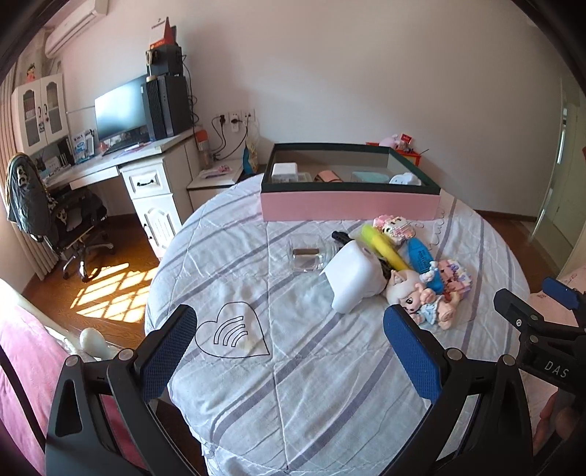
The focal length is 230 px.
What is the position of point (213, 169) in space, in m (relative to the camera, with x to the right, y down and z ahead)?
(-0.464, -0.446, 1.304)

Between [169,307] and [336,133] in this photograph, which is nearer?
[169,307]

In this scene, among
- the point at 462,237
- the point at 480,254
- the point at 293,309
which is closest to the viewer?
the point at 293,309

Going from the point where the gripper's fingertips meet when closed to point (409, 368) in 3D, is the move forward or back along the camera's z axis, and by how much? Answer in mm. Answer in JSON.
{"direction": "back", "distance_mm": 56}

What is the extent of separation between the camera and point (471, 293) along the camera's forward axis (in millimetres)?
191

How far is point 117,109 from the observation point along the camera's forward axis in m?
0.991

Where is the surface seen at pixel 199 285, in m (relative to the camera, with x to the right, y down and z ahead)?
(-0.095, 0.047, 0.226)

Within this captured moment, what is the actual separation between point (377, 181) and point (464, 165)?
5.639 feet

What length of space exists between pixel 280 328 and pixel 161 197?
1.093 meters

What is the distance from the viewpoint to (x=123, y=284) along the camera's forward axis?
114.2 centimetres

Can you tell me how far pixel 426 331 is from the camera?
0.078 m

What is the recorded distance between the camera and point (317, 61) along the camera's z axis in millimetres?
1028

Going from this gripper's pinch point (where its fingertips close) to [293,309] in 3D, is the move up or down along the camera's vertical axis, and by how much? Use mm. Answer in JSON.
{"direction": "down", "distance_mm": 28}

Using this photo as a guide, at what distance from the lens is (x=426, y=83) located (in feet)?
3.367

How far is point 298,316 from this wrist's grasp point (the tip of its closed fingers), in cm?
7.2

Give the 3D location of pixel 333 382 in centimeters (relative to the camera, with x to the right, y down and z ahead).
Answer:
(3.4, 10.5, 14.2)

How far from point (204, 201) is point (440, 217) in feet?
3.831

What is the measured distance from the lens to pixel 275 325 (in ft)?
0.611

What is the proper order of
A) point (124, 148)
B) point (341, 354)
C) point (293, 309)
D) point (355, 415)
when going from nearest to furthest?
point (355, 415)
point (341, 354)
point (293, 309)
point (124, 148)

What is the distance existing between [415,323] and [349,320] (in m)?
0.107

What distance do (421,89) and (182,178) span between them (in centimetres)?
162.0

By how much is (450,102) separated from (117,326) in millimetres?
2568

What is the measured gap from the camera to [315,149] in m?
0.476

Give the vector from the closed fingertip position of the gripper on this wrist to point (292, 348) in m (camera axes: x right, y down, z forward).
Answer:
(0.004, 0.052, 0.038)

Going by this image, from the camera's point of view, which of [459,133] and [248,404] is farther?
[459,133]

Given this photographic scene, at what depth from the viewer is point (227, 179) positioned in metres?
1.153
